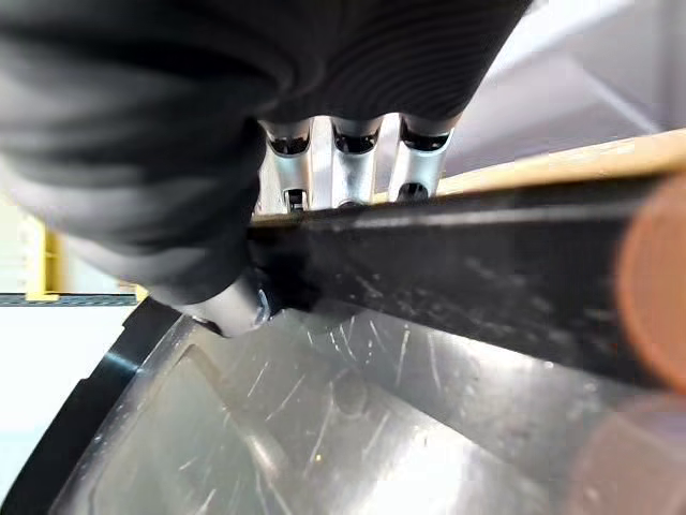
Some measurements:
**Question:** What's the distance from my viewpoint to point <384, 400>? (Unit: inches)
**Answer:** Approx. 3.2 inches.

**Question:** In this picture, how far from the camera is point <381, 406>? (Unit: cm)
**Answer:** Approx. 8.0 centimetres.

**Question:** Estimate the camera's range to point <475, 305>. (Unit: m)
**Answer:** Approx. 0.068 metres.

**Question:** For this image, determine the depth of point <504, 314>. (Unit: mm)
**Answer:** Approx. 65 millimetres.

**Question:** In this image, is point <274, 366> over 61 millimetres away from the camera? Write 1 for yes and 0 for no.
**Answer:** 1

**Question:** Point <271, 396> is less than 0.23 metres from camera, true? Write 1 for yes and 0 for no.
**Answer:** 1

